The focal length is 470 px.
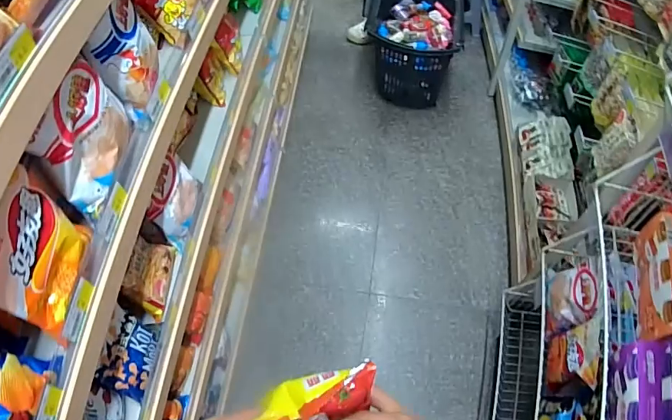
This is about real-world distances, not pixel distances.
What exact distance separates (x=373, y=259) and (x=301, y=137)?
619mm

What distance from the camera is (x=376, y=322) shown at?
4.963ft

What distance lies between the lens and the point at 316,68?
2119 millimetres

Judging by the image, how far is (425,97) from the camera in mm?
1877

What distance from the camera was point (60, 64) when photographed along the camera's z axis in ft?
1.31

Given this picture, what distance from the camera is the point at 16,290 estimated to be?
0.40 meters

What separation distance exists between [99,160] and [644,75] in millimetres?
1330

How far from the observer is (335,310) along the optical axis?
153.1 centimetres

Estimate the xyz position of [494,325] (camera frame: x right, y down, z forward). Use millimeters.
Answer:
(548, 376, 1505)

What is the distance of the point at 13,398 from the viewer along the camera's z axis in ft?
1.26

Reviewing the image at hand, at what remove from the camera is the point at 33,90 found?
1.205 ft

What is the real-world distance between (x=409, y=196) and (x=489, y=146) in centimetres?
44.0

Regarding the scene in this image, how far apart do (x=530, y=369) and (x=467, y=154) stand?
2.838 ft

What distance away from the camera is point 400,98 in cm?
191.1

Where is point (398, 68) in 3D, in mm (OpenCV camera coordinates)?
(252, -539, 1748)

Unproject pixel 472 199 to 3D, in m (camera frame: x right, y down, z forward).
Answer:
(0.526, -0.043, 1.754)
